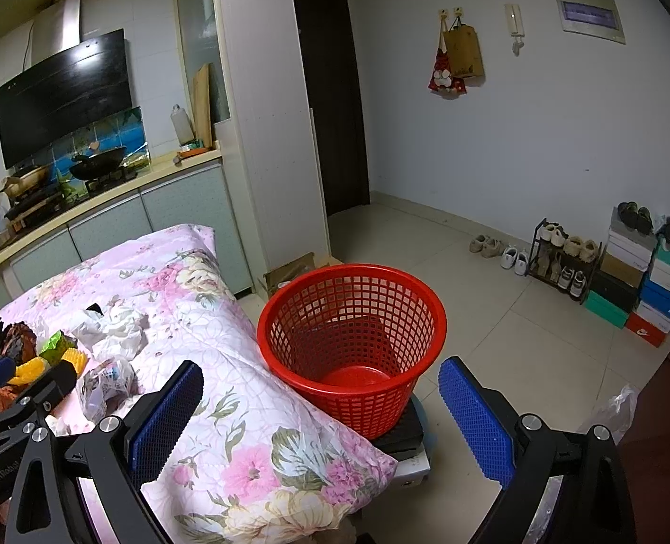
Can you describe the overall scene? This is an indoor living space with a kitchen counter on the left and a pale tiled floor on the right. A surface draped in floral fabric holds assorted items, and a plastic basket stands near the middle. Shoes and stacked boxes are gathered along the far wall, and gripper parts show at the bottom.
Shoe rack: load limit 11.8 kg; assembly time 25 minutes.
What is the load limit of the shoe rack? 11.8 kg
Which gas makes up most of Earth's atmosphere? Nitrogen
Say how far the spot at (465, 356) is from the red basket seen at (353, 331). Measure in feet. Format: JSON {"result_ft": 2.7}
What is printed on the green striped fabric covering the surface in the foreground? The fabric is not green striped; it is pale pink and white with a floral print.
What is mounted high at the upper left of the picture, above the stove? It is a large, dark, glossy panel that looks like a screen or range hood.
